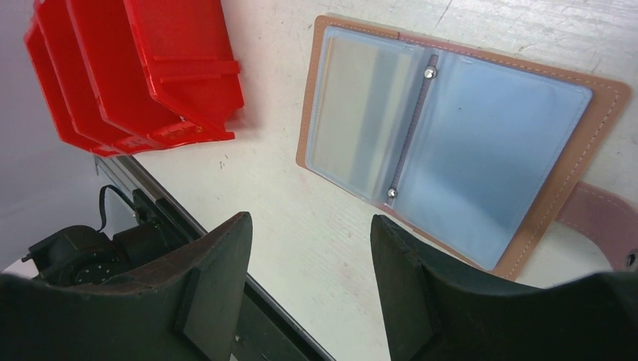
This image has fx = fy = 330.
The real-world width of the card holder at 439,125 is close to 10 centimeters.
Measured along its longest side, the card holder at 439,125 is about 16 centimeters.
